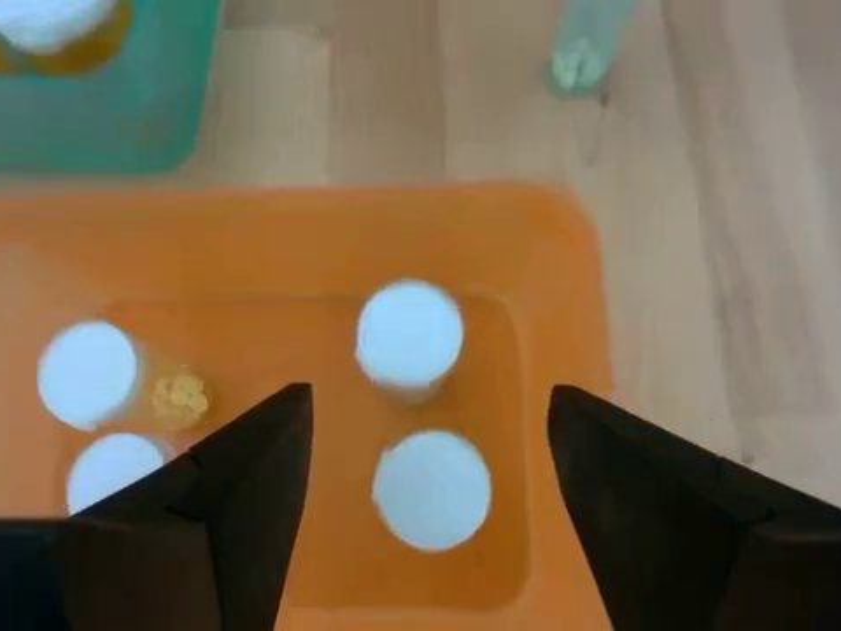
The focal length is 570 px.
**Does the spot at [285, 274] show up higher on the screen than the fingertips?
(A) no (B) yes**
(B)

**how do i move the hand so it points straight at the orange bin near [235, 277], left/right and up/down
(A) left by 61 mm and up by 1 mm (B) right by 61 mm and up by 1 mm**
(A)

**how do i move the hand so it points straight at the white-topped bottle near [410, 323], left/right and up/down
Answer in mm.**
Left by 2 mm and up by 7 mm.

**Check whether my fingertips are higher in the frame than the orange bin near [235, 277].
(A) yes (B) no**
(B)

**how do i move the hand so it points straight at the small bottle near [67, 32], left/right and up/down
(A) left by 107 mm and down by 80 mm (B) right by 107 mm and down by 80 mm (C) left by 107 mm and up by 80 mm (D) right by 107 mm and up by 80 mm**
(C)

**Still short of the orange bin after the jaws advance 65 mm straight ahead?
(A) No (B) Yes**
(B)

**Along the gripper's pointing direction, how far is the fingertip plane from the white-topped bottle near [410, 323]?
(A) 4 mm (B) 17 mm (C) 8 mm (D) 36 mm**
(D)

